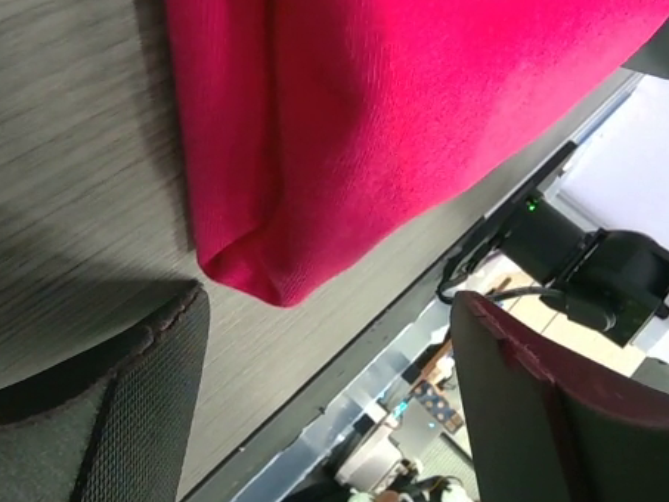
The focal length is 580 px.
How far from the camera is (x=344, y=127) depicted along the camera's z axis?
8.9cm

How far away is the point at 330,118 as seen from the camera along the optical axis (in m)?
0.09

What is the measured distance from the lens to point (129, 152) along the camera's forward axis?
3.72 inches

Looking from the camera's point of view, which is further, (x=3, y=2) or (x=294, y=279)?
(x=294, y=279)

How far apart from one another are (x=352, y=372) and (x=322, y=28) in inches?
16.40

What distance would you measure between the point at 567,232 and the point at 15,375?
46.7 cm

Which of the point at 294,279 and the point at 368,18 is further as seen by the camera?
the point at 294,279

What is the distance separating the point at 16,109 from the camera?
7.2cm

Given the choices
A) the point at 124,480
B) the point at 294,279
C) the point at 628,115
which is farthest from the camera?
the point at 628,115

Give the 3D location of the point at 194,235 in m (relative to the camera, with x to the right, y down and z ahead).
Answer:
(-0.031, -0.004, 0.130)

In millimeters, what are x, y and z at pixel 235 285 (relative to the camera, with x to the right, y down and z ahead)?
(-23, 8, 135)

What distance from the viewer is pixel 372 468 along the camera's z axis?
1.09 meters

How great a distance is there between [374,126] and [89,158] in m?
0.04

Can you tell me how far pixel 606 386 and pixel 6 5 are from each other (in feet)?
0.29

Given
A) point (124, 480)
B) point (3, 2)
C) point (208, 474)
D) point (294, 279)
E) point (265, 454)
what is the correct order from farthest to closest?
point (265, 454)
point (208, 474)
point (294, 279)
point (124, 480)
point (3, 2)

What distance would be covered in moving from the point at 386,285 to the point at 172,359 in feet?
0.80

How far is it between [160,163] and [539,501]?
0.269 ft

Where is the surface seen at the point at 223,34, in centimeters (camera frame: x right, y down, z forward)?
(-1.6, -3.0, 8.0)

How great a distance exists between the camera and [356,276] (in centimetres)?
27.5

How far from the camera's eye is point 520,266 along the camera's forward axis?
1.699ft

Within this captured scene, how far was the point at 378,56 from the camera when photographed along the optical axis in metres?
0.08

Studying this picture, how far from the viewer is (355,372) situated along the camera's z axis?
48.6 centimetres
